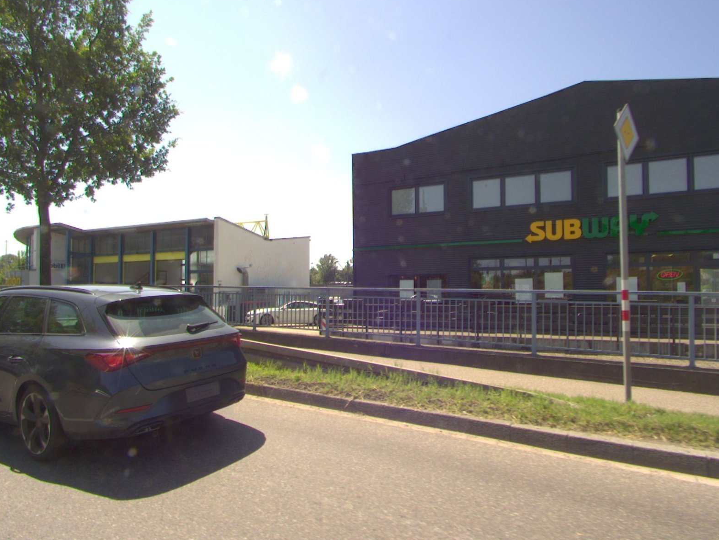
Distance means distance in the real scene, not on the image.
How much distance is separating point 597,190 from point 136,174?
14.1 metres

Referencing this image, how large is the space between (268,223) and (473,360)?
26650 millimetres

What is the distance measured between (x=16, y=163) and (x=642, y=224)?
17.4 m

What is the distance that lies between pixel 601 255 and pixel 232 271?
844 inches

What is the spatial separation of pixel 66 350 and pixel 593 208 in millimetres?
15557

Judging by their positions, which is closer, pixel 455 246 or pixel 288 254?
pixel 455 246

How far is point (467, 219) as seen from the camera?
669 inches

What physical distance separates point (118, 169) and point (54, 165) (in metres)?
1.30

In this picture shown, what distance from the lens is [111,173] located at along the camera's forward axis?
37.0 feet

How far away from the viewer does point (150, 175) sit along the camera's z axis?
38.1 feet

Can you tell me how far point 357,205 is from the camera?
19016 mm

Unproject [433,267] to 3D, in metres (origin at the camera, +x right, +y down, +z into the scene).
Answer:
(2.85, -0.11, 17.43)

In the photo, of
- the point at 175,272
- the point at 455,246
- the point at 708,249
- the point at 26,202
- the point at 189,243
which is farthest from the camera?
the point at 175,272

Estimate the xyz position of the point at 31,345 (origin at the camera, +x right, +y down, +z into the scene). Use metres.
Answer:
(-2.89, 0.64, 4.01)

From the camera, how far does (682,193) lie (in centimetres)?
1405

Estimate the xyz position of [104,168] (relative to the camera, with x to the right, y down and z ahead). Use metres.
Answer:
(-6.52, -2.50, 11.67)

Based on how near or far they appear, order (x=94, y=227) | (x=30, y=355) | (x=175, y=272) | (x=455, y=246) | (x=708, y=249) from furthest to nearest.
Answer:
(x=175, y=272), (x=94, y=227), (x=455, y=246), (x=708, y=249), (x=30, y=355)

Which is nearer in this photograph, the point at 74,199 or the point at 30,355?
the point at 30,355

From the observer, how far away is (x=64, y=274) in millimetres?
33415

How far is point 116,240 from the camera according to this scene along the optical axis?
3224 cm

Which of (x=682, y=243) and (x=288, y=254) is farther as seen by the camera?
(x=288, y=254)

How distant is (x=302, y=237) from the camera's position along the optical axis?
36602mm

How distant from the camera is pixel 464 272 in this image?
16957mm
